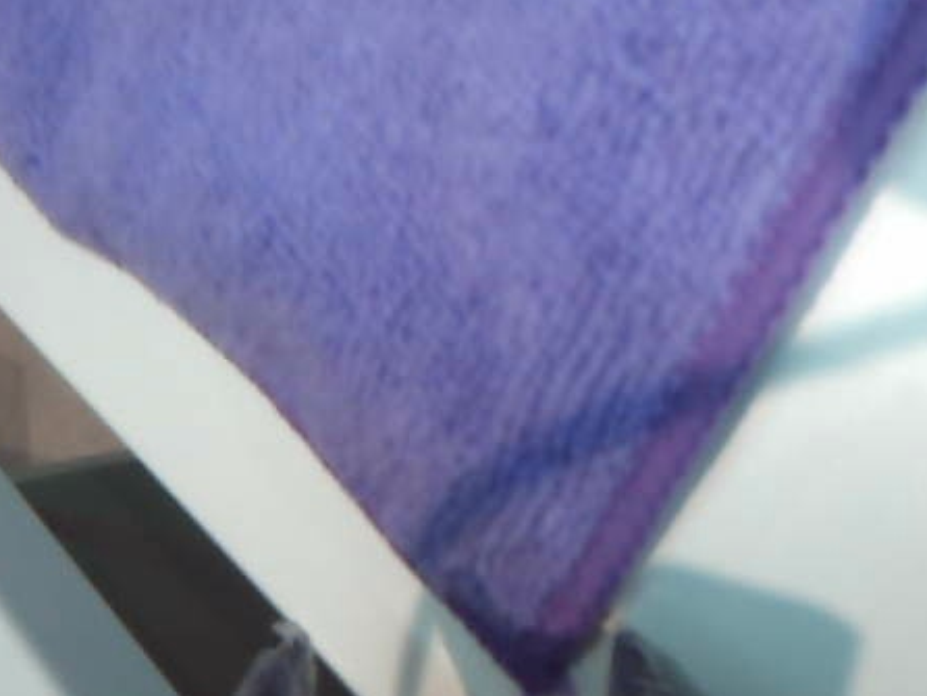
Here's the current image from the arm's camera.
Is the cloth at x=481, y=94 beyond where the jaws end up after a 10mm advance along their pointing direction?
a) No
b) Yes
b)
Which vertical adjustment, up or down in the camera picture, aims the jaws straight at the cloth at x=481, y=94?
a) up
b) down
a)
